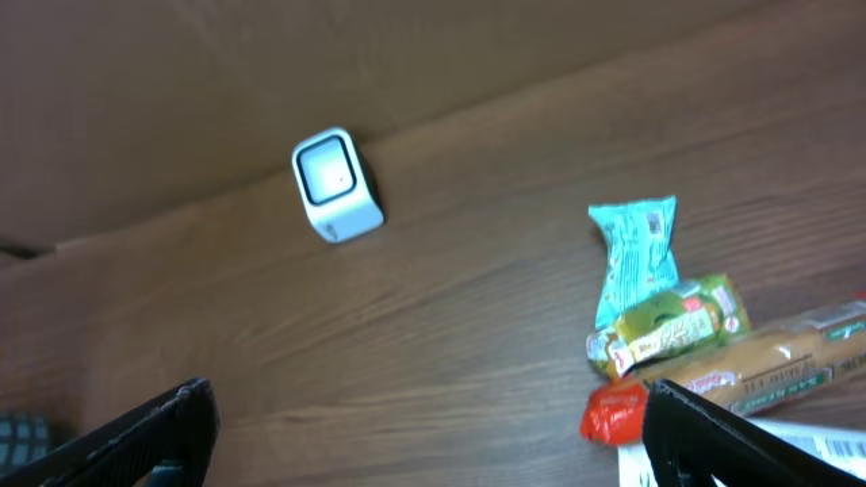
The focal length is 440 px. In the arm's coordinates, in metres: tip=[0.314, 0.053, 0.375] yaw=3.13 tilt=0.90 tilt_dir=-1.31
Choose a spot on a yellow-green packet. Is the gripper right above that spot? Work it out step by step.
Yellow-green packet: pixel (673, 325)
Going straight down, the gripper lands at: (555, 435)
Error right in the image ~ 0.113 m
Error up in the image ~ 0.087 m
Image right, in the arm's axes = (cos(yaw), sin(yaw)) = (cos(3.13), sin(3.13)) = (-1.000, 0.012)
Image up, in the arm's axes = (-sin(yaw), cos(yaw)) = (-0.012, -1.000)
Move = error right * image right + error up * image up = 0.113 * (-1.000, 0.012) + 0.087 * (-0.012, -1.000) = (-0.114, -0.086) m
Goal = tip + move = (0.314, 0.053) + (-0.114, -0.086) = (0.200, -0.033) m
Length of the move = sqrt((-0.114)**2 + (-0.086)**2) = 0.143 m
Lined up (within 0.02 m)? 0.143 >= 0.02, so no
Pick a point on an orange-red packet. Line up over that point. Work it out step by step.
Orange-red packet: pixel (616, 411)
Going straight down, the gripper lands at: (555, 435)
Error right in the image ~ 0.055 m
Error up in the image ~ 0.016 m
Image right, in the arm's axes = (cos(yaw), sin(yaw)) = (cos(3.13), sin(3.13)) = (-1.000, 0.012)
Image up, in the arm's axes = (-sin(yaw), cos(yaw)) = (-0.012, -1.000)
Move = error right * image right + error up * image up = 0.055 * (-1.000, 0.012) + 0.016 * (-0.012, -1.000) = (-0.055, -0.015) m
Goal = tip + move = (0.314, 0.053) + (-0.055, -0.015) = (0.259, 0.038) m
Length of the move = sqrt((-0.055)**2 + (-0.015)**2) = 0.057 m
Lined up before the move (within 0.02 m)? 0.057 >= 0.02, so no
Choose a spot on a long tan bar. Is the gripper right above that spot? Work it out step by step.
Long tan bar: pixel (792, 355)
Going straight down, the gripper lands at: (555, 435)
Error right in the image ~ 0.188 m
Error up in the image ~ 0.055 m
Image right, in the arm's axes = (cos(yaw), sin(yaw)) = (cos(3.13), sin(3.13)) = (-1.000, 0.012)
Image up, in the arm's axes = (-sin(yaw), cos(yaw)) = (-0.012, -1.000)
Move = error right * image right + error up * image up = 0.188 * (-1.000, 0.012) + 0.055 * (-0.012, -1.000) = (-0.189, -0.053) m
Goal = tip + move = (0.314, 0.053) + (-0.189, -0.053) = (0.125, 0.000) m
Length of the move = sqrt((-0.189)**2 + (-0.053)**2) = 0.196 m
Lined up (within 0.02 m)? 0.196 >= 0.02, so no
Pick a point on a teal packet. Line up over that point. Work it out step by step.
Teal packet: pixel (636, 257)
Going straight down, the gripper lands at: (555, 435)
Error right in the image ~ 0.099 m
Error up in the image ~ 0.164 m
Image right, in the arm's axes = (cos(yaw), sin(yaw)) = (cos(3.13), sin(3.13)) = (-1.000, 0.012)
Image up, in the arm's axes = (-sin(yaw), cos(yaw)) = (-0.012, -1.000)
Move = error right * image right + error up * image up = 0.099 * (-1.000, 0.012) + 0.164 * (-0.012, -1.000) = (-0.101, -0.163) m
Goal = tip + move = (0.314, 0.053) + (-0.101, -0.163) = (0.213, -0.110) m
Length of the move = sqrt((-0.101)**2 + (-0.163)**2) = 0.192 m
Lined up before the move (within 0.02 m)? 0.192 >= 0.02, so no
